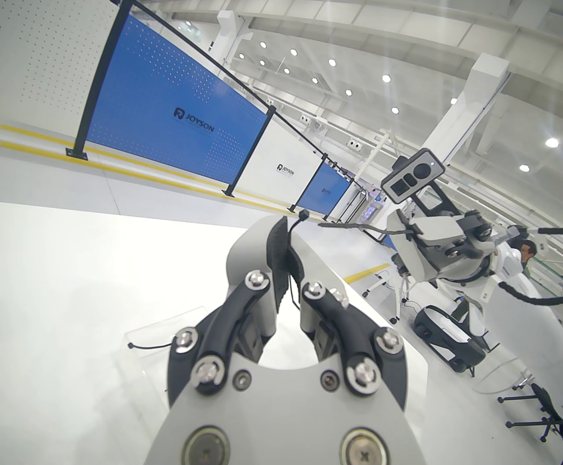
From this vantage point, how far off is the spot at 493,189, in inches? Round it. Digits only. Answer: 162
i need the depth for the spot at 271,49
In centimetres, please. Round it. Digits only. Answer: 503
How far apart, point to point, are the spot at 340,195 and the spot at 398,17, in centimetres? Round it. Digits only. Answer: 317
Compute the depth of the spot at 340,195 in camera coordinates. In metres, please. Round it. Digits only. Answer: 4.23
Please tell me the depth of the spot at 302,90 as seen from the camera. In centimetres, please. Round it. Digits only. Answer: 538
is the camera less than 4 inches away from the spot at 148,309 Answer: no
